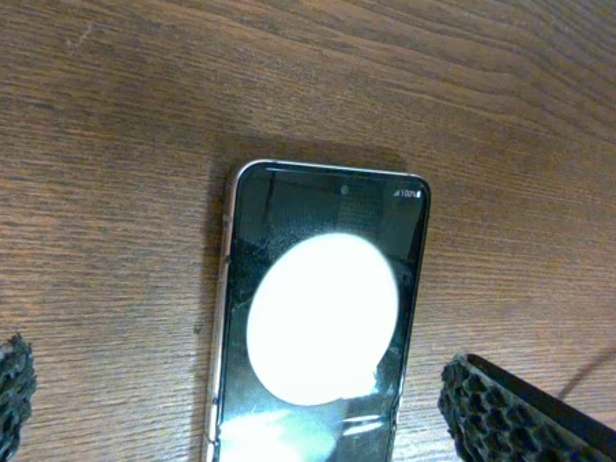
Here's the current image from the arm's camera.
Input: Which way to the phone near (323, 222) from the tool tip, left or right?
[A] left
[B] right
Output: B
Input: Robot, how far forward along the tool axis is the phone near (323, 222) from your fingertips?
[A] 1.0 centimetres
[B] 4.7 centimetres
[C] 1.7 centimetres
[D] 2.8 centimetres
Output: B
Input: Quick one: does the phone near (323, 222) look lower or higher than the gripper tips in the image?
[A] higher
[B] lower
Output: A
